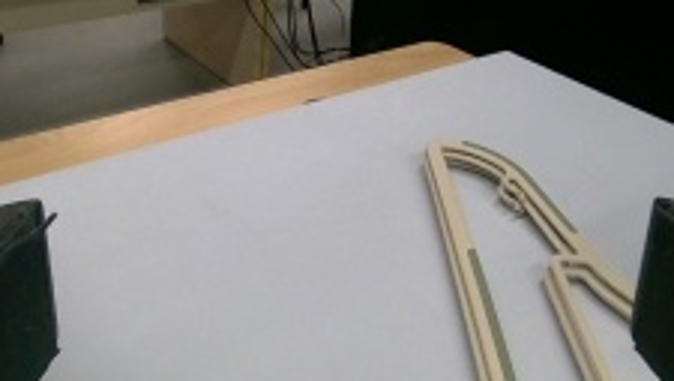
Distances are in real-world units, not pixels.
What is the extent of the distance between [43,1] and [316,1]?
0.905 metres

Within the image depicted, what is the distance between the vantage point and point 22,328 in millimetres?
83

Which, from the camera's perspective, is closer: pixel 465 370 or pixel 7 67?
pixel 465 370

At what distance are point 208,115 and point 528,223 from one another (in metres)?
0.292

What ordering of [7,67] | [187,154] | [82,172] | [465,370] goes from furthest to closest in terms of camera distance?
[7,67] → [187,154] → [82,172] → [465,370]

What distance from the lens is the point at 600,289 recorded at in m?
0.416

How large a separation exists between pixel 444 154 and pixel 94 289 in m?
0.287

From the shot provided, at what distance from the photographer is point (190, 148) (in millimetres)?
502

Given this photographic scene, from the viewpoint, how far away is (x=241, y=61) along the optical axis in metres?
1.887

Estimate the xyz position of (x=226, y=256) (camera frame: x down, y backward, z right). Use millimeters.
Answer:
(41, -402, -70)

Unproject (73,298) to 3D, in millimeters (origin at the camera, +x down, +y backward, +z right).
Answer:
(61, -356, -149)

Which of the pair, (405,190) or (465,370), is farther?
(405,190)

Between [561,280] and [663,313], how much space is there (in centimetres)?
33.6

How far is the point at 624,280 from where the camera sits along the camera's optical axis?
428mm

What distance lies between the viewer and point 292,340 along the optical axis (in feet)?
1.152

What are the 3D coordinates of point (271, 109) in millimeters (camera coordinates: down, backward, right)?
(-76, -608, -63)

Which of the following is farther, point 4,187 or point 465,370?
point 4,187

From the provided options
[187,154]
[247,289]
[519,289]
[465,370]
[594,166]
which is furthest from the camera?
[594,166]

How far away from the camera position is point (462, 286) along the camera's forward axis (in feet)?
1.326

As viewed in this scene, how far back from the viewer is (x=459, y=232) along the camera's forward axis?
1.463 feet

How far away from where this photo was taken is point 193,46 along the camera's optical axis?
206.0 cm

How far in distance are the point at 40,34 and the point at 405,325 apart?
7.029ft

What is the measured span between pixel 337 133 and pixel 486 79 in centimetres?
21.2
